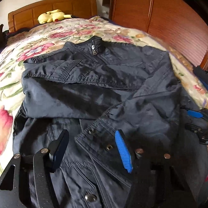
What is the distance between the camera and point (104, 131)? 143 mm.
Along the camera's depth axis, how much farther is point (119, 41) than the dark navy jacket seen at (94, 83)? 265 mm.
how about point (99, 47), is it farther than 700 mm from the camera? No.
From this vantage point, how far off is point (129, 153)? 71 mm.
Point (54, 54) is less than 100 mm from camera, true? No.
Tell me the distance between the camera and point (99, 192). 93 mm.
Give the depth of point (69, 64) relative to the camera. 217 mm.
